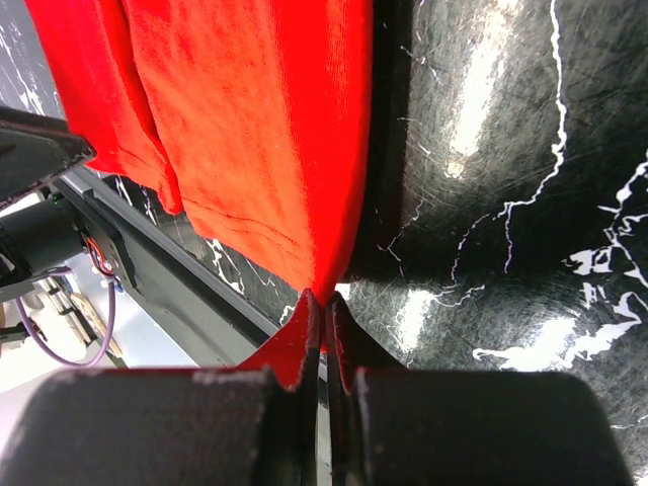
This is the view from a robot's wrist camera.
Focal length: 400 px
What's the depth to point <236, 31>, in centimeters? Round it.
12 centimeters
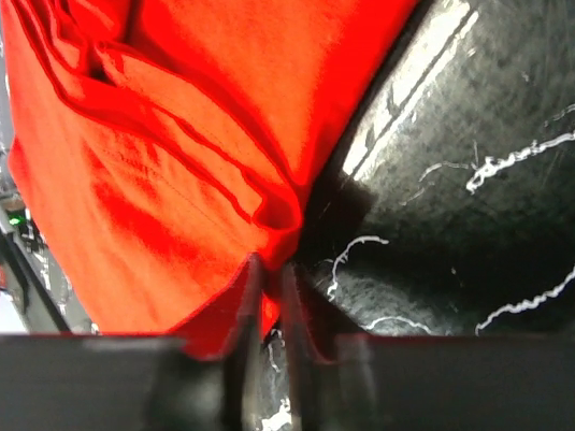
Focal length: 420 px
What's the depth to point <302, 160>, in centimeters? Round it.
13 centimeters
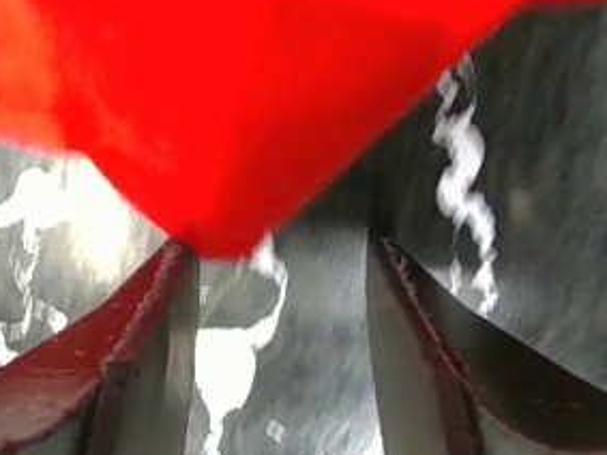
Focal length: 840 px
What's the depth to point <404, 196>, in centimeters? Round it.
15 centimeters
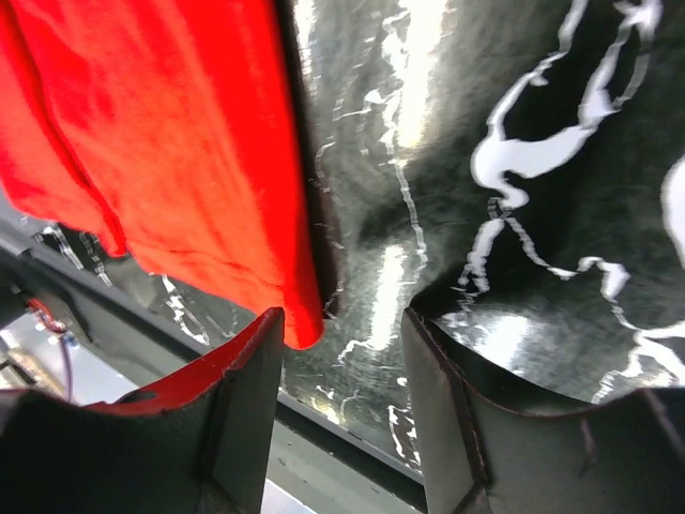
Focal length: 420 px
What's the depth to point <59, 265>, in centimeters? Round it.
35 centimeters
